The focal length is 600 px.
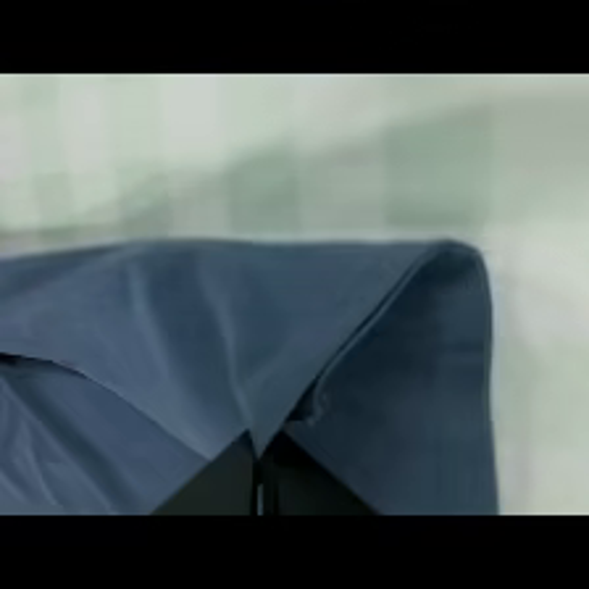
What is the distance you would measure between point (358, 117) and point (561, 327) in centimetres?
10.5

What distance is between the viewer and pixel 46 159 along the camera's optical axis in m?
0.35

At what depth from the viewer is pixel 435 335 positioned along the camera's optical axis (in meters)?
0.23

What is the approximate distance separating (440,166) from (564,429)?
0.331 ft

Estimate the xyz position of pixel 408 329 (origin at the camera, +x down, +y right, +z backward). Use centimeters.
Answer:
(0.1, 5.9, -23.2)

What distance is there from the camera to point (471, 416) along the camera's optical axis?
229 mm

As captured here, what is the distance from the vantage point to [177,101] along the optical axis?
28.4 cm

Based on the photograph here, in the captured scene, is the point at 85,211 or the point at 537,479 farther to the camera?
the point at 85,211

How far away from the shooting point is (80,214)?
1.135ft

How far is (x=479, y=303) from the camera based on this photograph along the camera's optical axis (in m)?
0.22

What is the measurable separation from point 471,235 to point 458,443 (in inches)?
3.11

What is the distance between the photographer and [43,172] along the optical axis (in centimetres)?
35.9

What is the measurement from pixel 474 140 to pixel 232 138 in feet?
0.36

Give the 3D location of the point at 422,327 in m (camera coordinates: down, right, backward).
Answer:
(0.000, 0.064, -0.231)

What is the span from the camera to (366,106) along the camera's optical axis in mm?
224

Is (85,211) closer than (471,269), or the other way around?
(471,269)

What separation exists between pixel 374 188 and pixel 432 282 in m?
0.04

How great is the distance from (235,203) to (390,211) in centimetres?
7.8

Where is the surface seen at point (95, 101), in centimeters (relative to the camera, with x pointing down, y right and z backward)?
(-11.9, -8.4, -31.7)

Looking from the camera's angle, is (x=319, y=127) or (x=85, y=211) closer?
(x=319, y=127)

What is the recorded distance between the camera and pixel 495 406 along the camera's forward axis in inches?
8.79
